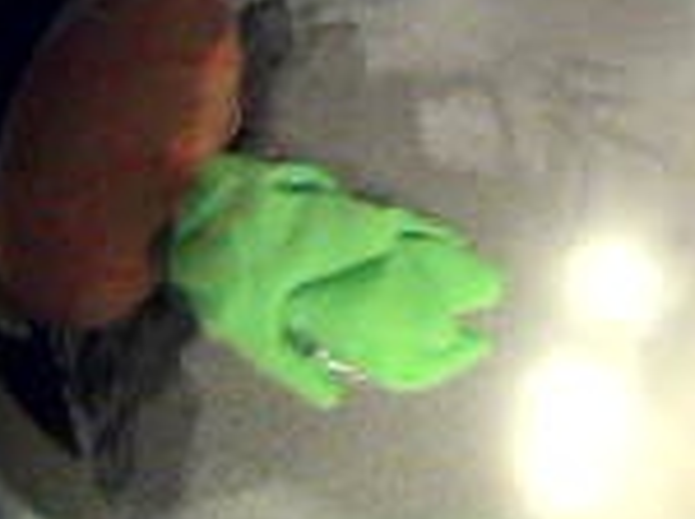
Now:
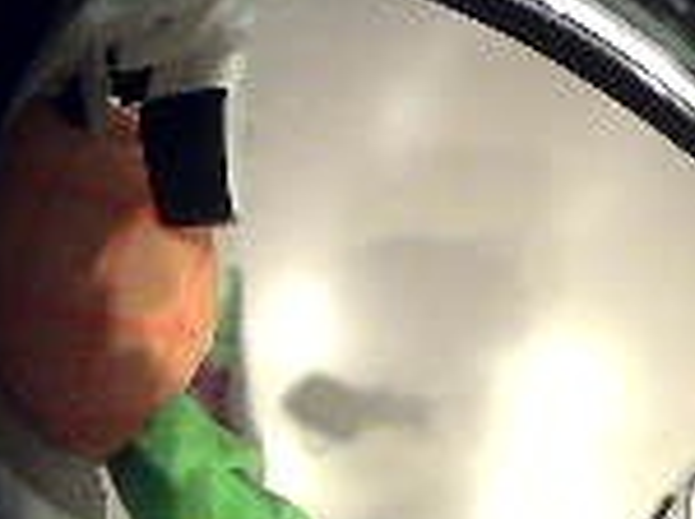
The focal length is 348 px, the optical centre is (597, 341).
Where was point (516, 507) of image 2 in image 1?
[663, 502]
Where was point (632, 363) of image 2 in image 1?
out of view
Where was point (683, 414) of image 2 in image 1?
out of view
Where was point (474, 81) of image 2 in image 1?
out of view
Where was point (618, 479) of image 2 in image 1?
out of view
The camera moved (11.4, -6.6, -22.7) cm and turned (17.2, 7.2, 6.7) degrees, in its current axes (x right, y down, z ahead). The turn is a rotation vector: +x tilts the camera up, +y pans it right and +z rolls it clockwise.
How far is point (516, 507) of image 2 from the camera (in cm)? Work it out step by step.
Match in image 1: (663, 502)
Lens distortion: too large to triangulate
Depth by eye ≈ 35.7 cm
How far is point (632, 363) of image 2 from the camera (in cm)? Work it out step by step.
Match in image 1: out of view, so can't triangulate
Depth by eye ≈ 49.1 cm
